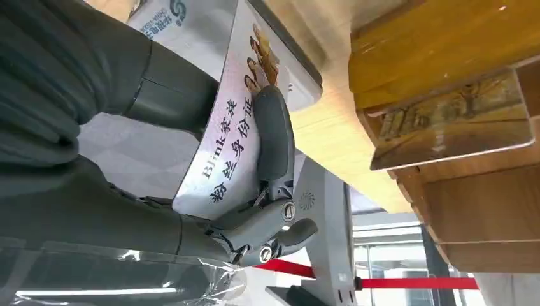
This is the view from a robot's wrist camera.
* **3D dist the spot at pixel (461, 20) to the spot at pixel (496, 259):** 18.2 centimeters
* **the spot at pixel (461, 20) depth from viewpoint:** 14.1 centimeters
* **nearer the camera, the spot at pixel (336, 252) or the spot at pixel (329, 27):** the spot at pixel (329, 27)
* **distance from camera to the spot at pixel (403, 91):** 14.8 centimeters
* **distance camera to the spot at pixel (490, 255):** 21.3 centimeters
* **the spot at pixel (135, 172) z-depth:** 248.0 centimeters
* **the spot at pixel (496, 259) distance from lens:** 21.0 centimeters
* **line length the spot at pixel (336, 252) to the spot at pixel (490, 255):** 105.0 centimeters
